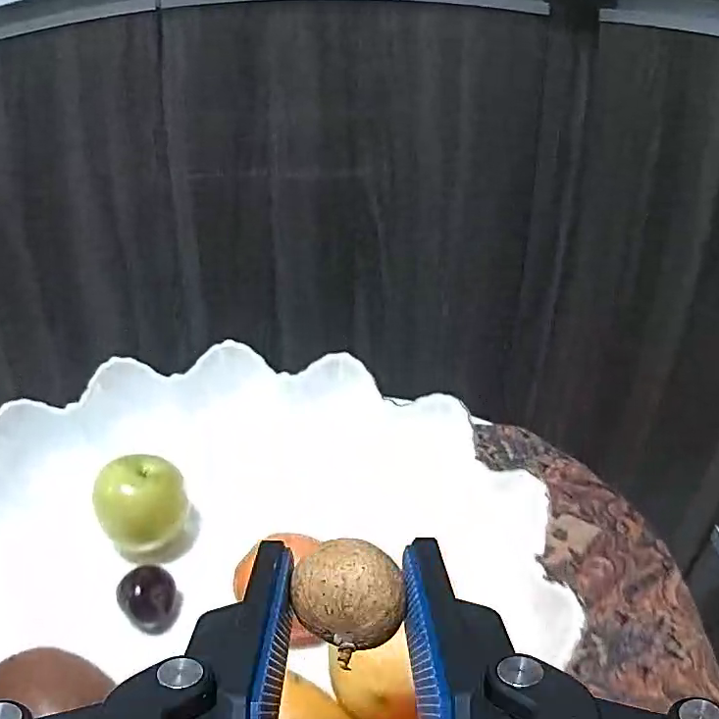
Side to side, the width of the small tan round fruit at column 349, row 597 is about 1 in.
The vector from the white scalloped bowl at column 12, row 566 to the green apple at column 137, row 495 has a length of 3 in.
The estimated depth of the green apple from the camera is 10 in.
